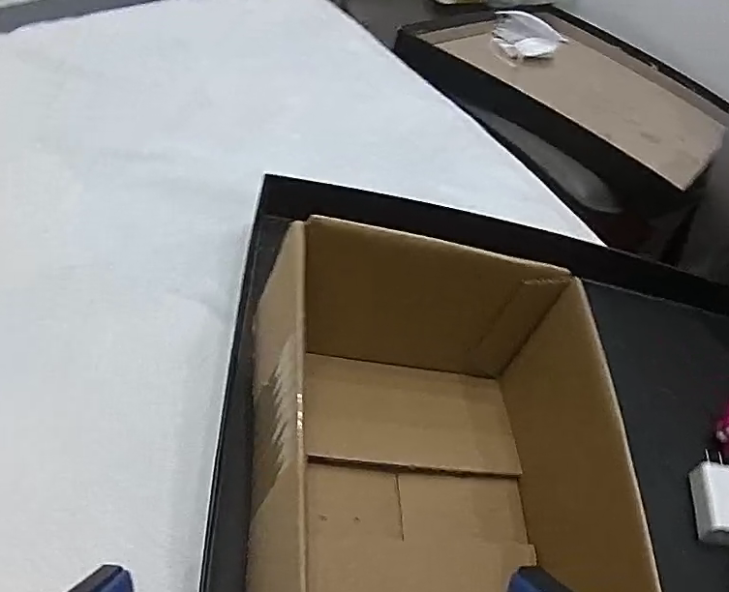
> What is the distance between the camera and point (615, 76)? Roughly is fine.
0.89 m.
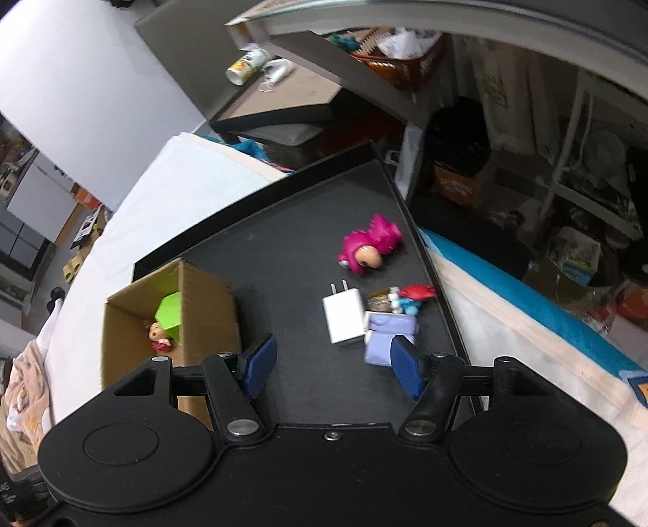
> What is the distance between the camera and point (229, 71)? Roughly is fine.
0.62 m.
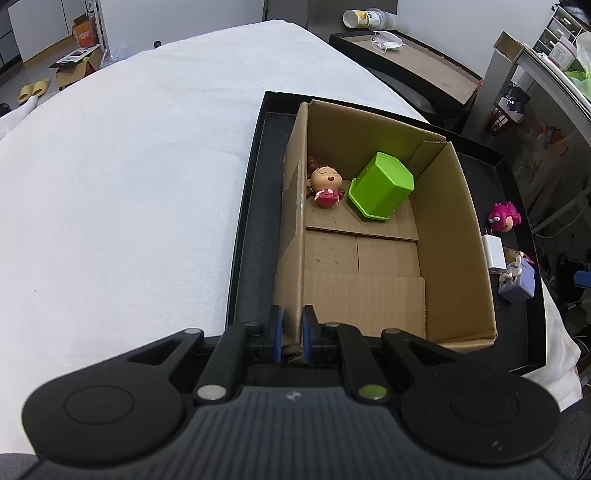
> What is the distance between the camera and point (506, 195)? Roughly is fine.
0.34 m.
